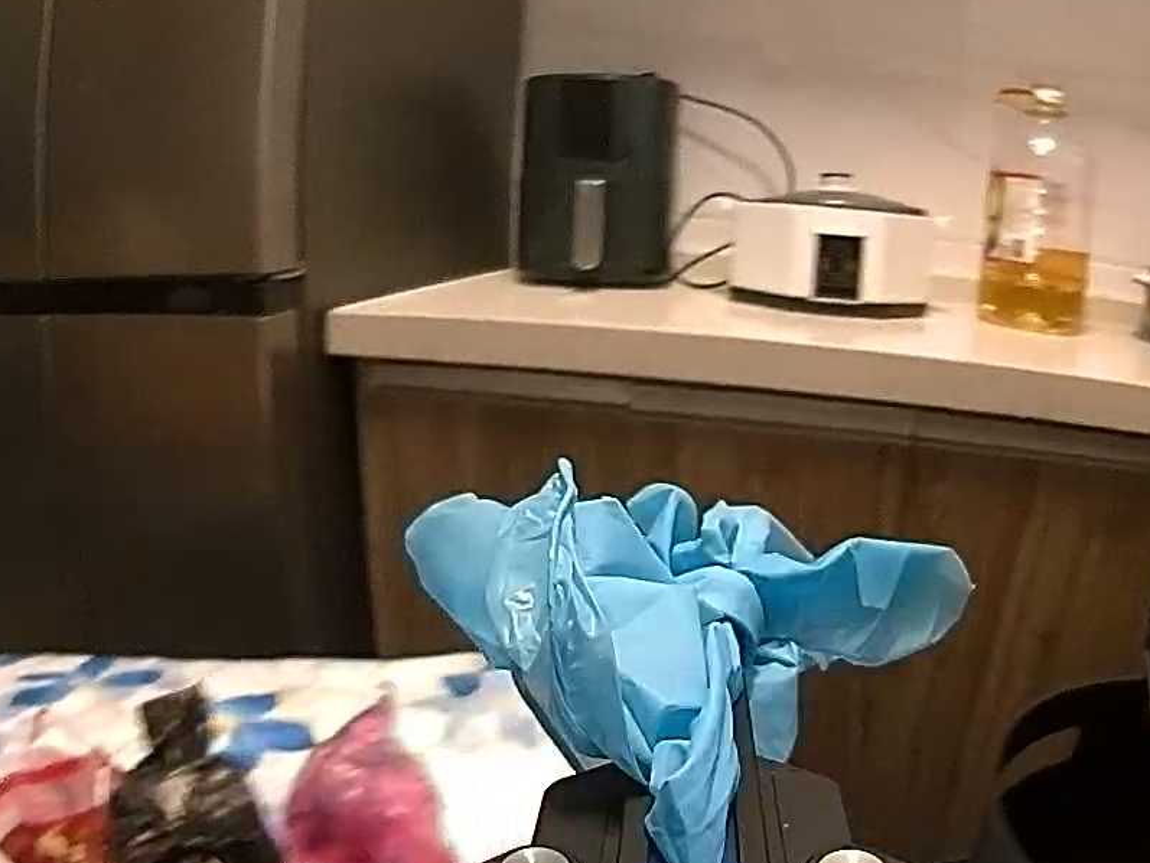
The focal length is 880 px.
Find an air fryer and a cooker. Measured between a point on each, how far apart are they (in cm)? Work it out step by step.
Air fryer: at (593, 182), depth ~ 110.9 cm
Cooker: at (834, 256), depth ~ 104.5 cm
Gap in the image plane ~ 32.6 cm
Depth gap = 110.9 - 104.5 = 6.4 cm
Distance = sqrt(gap in the image plane**2 + depth gap**2) = sqrt(32.6**2 + 6.4**2) = 33.2 cm
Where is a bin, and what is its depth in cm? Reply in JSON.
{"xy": [1108, 808], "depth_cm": 42.1}
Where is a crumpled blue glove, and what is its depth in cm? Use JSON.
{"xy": [676, 622], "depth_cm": 10.5}
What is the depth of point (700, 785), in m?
0.09
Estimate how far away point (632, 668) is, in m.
0.10
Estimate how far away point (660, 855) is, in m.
0.08
